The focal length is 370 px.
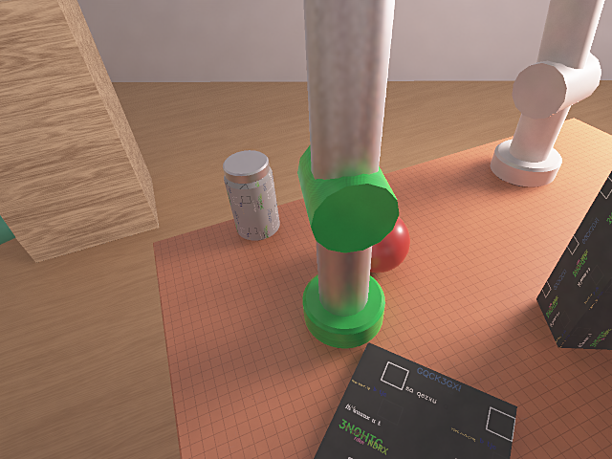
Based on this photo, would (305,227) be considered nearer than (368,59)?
No

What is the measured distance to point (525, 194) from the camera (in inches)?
22.16

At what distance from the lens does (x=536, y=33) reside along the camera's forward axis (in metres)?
2.251

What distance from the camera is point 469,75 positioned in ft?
8.092

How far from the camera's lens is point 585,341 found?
0.370m

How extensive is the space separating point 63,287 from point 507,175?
1.472 meters

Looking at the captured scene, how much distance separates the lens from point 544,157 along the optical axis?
1.835 feet

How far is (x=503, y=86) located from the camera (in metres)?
2.392

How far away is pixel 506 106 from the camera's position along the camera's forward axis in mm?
2188

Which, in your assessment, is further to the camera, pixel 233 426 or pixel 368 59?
pixel 233 426

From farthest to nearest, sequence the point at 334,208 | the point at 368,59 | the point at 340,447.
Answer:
the point at 340,447 > the point at 334,208 > the point at 368,59

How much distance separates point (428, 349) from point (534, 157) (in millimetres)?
358

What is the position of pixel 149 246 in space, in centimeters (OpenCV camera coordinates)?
(-63.2, 6.8, 150.2)

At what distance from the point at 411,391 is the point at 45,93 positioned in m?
1.315

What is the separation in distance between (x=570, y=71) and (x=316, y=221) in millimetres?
424

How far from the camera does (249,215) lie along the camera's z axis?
48.7 cm

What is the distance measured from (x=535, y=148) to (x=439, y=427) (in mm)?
430

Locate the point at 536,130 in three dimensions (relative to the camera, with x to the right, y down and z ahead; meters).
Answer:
(0.330, -0.142, 0.532)

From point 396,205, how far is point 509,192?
382 mm

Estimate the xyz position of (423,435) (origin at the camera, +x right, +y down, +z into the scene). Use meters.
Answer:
(0.101, 0.178, 0.320)

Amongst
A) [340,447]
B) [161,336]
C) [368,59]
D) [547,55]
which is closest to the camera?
[368,59]

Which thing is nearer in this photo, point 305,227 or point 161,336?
point 305,227

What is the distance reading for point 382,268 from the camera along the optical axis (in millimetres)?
436
